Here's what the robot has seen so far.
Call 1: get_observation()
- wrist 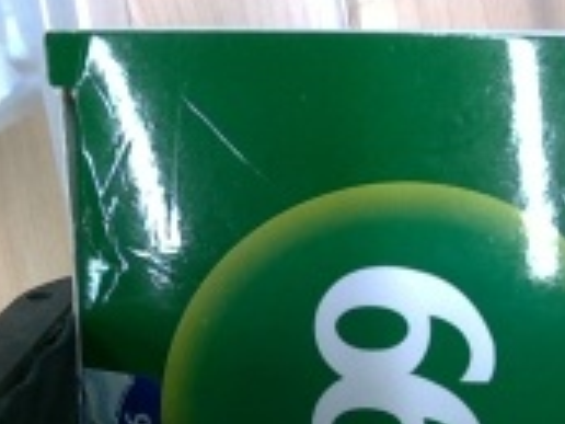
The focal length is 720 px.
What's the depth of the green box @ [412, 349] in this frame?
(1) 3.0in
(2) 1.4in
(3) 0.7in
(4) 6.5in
(1) 3.0in
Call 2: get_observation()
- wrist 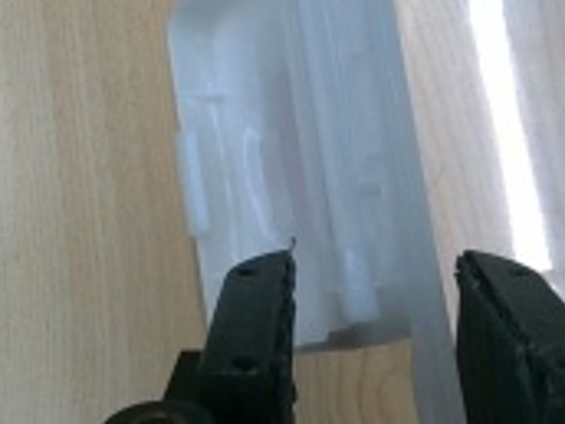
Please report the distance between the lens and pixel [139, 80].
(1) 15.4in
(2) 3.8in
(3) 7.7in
(3) 7.7in
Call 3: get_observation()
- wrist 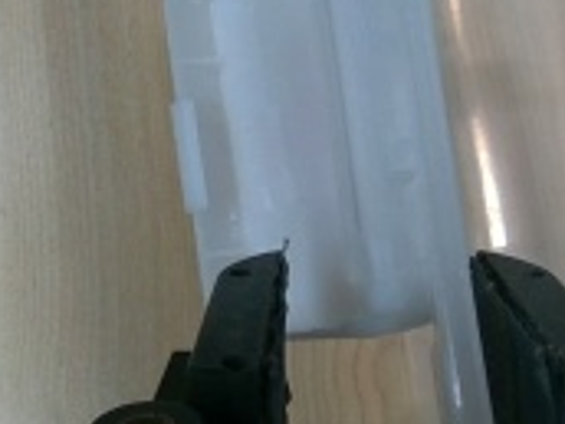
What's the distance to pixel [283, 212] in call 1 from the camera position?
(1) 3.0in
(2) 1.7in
(1) 3.0in
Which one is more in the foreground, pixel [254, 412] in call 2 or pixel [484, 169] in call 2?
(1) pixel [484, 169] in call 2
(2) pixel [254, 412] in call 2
(2) pixel [254, 412] in call 2
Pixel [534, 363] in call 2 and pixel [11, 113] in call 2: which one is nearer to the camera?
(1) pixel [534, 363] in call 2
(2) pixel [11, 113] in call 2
(1) pixel [534, 363] in call 2
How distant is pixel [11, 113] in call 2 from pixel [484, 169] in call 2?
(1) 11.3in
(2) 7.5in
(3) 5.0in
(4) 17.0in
(3) 5.0in
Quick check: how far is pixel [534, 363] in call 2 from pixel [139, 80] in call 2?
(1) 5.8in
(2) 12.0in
(1) 5.8in
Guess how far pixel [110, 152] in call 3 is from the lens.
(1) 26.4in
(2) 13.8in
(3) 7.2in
(3) 7.2in
